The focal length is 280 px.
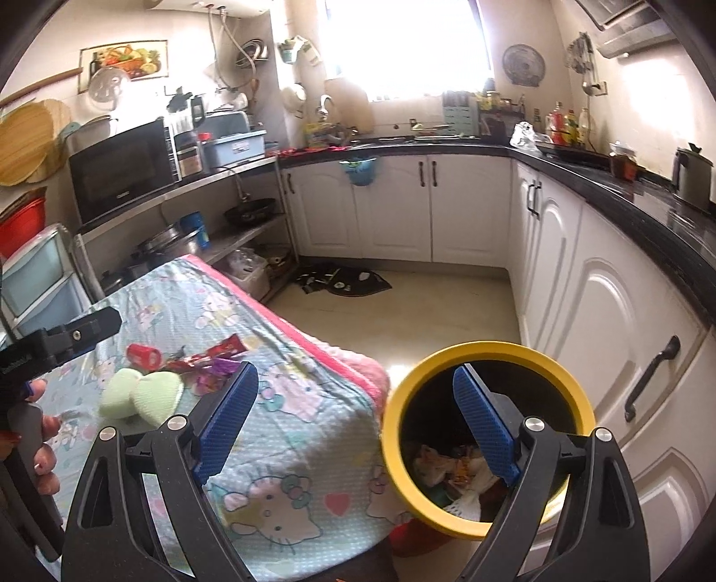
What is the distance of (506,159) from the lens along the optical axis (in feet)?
3.362

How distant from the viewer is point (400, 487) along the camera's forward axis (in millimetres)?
216

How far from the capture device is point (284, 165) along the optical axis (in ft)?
4.736

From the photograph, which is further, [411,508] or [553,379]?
[553,379]

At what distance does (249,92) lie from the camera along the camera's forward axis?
136.9 cm

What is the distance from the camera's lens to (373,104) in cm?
157.3

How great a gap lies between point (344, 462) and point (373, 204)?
1339 mm

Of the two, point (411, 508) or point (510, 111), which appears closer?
point (411, 508)

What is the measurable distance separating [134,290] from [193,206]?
964mm

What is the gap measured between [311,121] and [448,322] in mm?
1669

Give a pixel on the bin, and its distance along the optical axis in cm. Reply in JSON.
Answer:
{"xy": [492, 352], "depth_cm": 35.1}

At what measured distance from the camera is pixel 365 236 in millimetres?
1535

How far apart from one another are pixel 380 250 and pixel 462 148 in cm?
73.0

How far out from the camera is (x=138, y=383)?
25.2 centimetres

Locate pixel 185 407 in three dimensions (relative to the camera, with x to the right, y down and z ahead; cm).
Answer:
(-20.7, 13.9, 26.9)

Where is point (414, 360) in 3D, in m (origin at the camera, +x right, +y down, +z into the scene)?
(0.232, 0.259, 1.043)

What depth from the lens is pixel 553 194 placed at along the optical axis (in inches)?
22.00

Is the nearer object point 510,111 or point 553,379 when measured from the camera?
point 553,379
